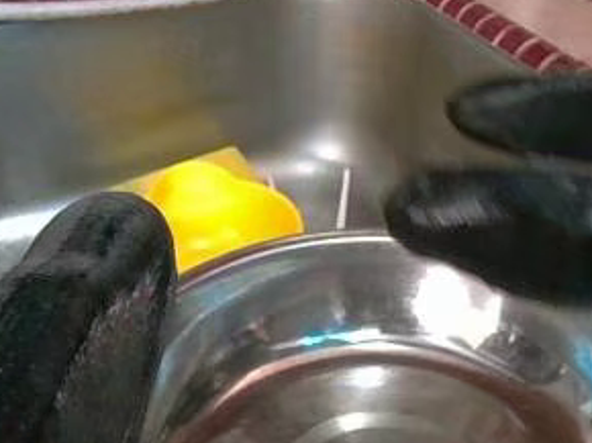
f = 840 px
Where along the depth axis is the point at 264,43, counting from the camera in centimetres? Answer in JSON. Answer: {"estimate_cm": 53.7}
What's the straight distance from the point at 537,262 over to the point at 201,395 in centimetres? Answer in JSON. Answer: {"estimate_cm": 9.3}
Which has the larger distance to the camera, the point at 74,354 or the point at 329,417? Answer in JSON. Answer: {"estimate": "point at 329,417"}
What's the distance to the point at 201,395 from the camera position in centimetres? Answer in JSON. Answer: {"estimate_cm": 21.3}
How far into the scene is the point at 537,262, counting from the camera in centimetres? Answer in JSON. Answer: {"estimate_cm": 17.0}
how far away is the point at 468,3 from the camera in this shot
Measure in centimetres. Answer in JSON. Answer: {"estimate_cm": 48.4}
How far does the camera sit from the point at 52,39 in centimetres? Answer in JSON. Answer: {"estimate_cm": 48.5}
